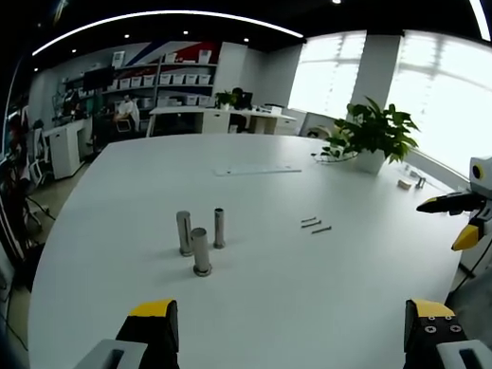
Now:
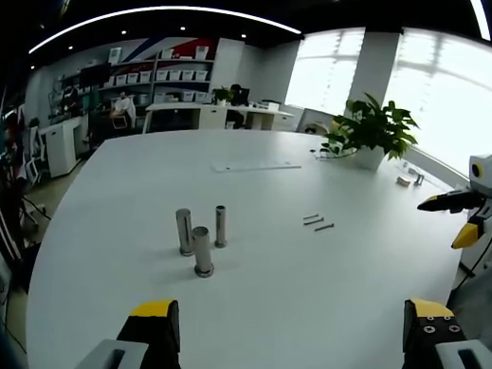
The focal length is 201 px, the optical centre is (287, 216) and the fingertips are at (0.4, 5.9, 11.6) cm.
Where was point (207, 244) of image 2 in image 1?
[205, 245]
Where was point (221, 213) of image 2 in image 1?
[219, 216]
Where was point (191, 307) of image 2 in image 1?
[190, 306]
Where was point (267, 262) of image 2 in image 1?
[265, 263]
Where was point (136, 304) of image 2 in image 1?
[136, 304]
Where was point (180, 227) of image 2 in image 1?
[180, 228]
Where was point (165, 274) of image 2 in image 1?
[165, 274]
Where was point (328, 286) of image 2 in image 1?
[324, 287]
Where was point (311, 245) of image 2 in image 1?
[310, 247]
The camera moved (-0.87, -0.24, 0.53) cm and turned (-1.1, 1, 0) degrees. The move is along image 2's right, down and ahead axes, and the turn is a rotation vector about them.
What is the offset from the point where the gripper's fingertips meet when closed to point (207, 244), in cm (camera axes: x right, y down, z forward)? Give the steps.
Match in image 1: (205, 245)
Lens distortion: small
Corrected for the turn = (205, 245) rotated by (1.1, -1, 0) degrees = (201, 241)
Disparity in x = 201 - 207 = -6 px, too small to triangulate
Depth: about 21.2 cm
Right of the camera: about -9.1 cm
Down from the camera: about 3.3 cm
From the fingertips = (right, down, depth) - fingertips = (-9.1, 3.3, 21.2) - (0.4, 5.9, 11.6) = (-9.5, -2.6, 9.6) cm
Between the fingers? no
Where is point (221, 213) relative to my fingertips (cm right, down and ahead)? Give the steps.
Match in image 1: (219, 216)
Lens distortion: small
Corrected for the turn = (219, 216) rotated by (1.1, -1, 0) degrees = (215, 212)
Disparity in x = 215 - 221 = -6 px, too small to triangulate
Depth: about 25.2 cm
Right of the camera: about -8.7 cm
Down from the camera: about -0.3 cm
From the fingertips = (right, down, depth) - fingertips = (-8.7, -0.3, 25.2) - (0.4, 5.9, 11.6) = (-9.1, -6.2, 13.6) cm
Between the fingers? no
